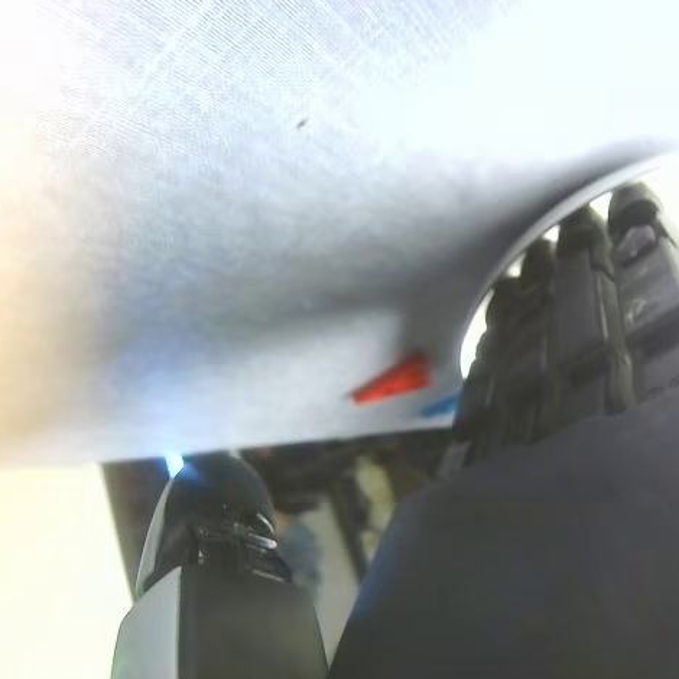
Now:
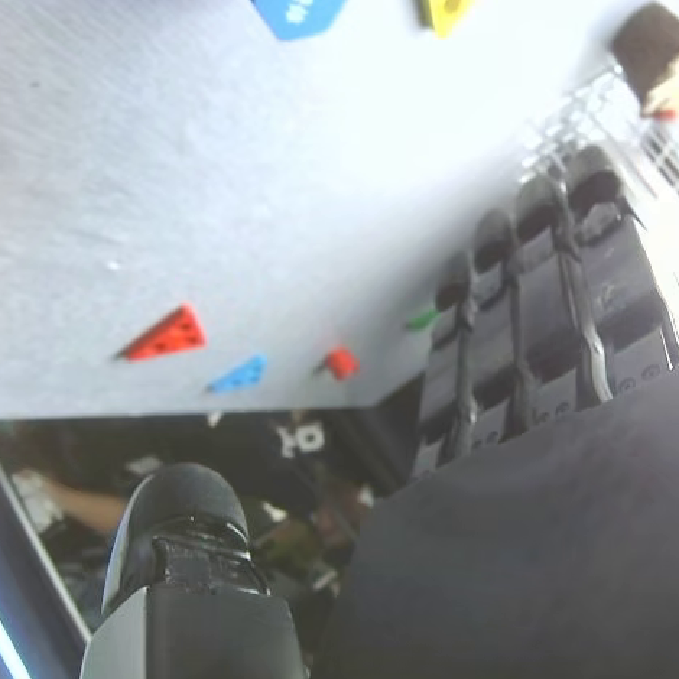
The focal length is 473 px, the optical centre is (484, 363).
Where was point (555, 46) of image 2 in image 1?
out of view
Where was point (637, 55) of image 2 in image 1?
out of view
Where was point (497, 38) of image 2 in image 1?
out of view
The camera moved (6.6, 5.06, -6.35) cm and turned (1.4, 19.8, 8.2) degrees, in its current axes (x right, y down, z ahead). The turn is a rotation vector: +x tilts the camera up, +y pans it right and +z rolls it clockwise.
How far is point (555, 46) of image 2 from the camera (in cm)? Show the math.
Same point in image 1: out of view, so can't triangulate
Depth: about 31.5 cm
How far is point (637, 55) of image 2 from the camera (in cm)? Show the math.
Same point in image 1: out of view, so can't triangulate
Depth: about 33.5 cm
